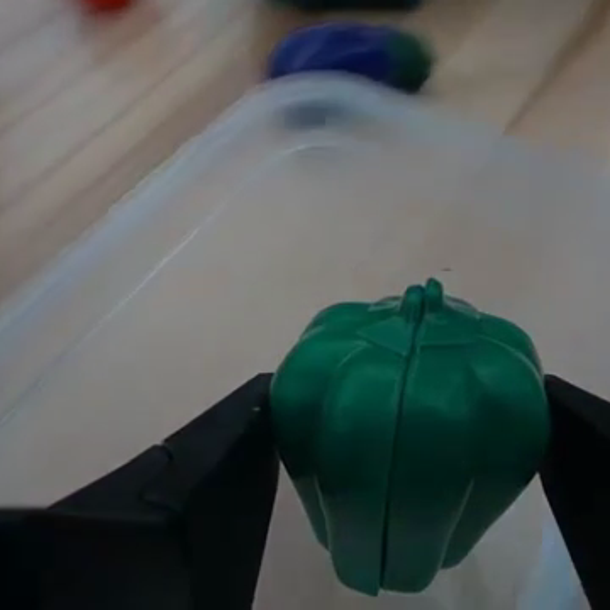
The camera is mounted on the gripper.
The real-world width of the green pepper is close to 4.4 centimetres.
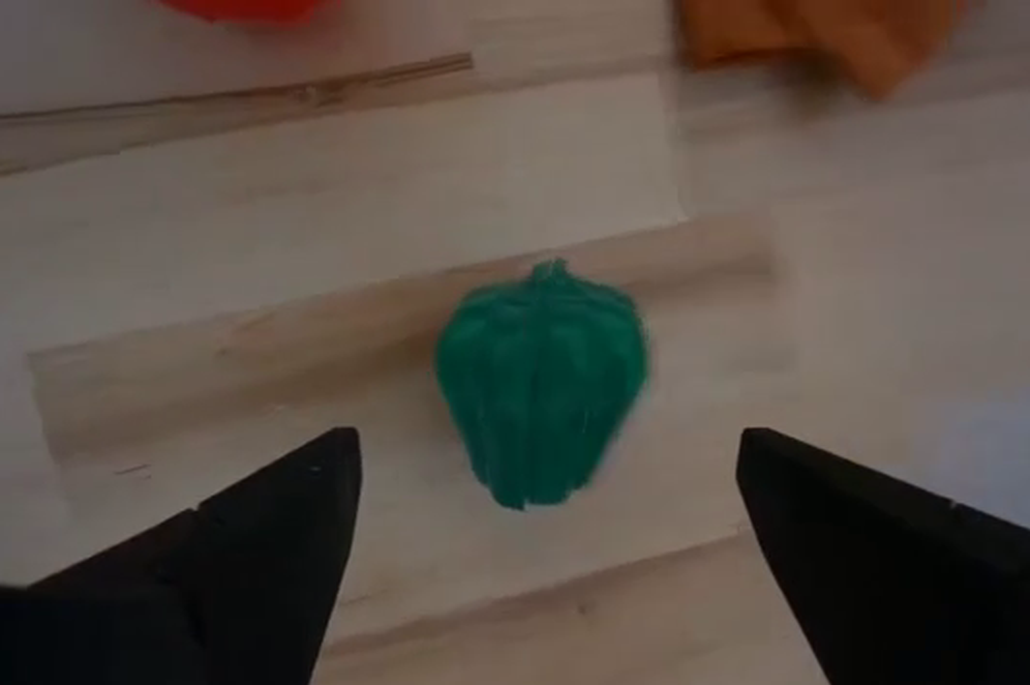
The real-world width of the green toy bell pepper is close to 4.6 centimetres.
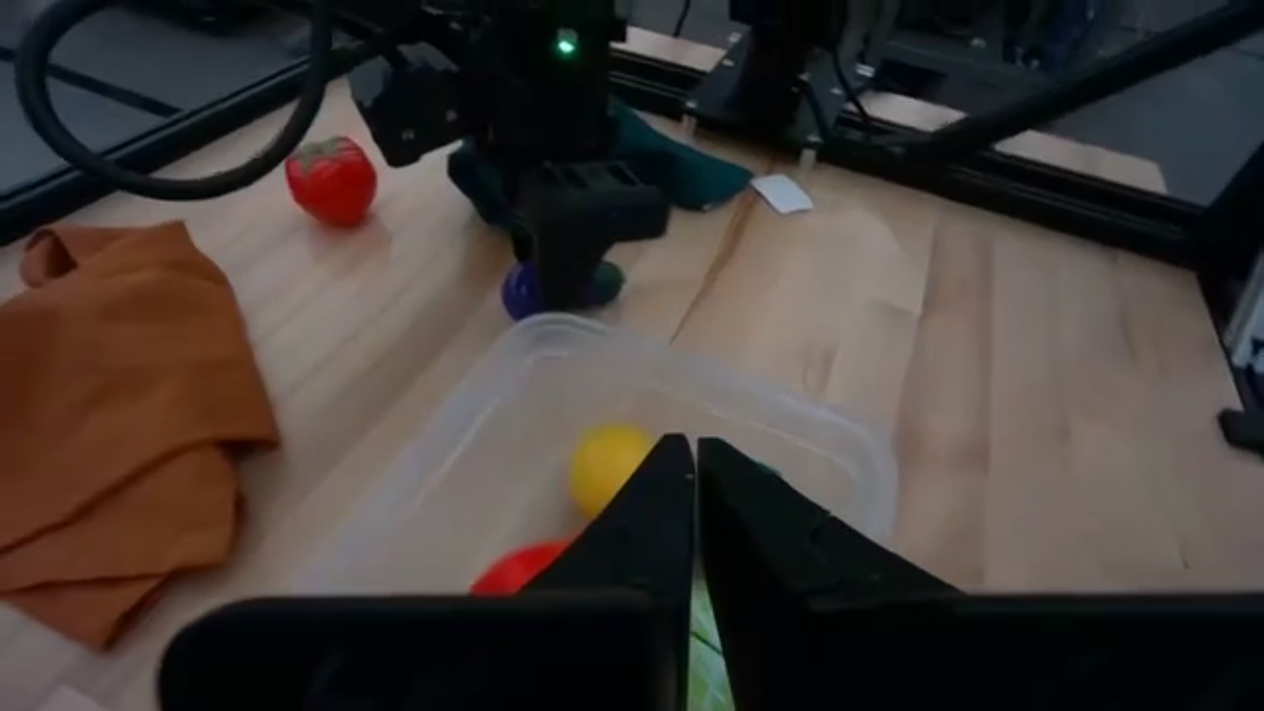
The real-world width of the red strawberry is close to 5.3 centimetres.
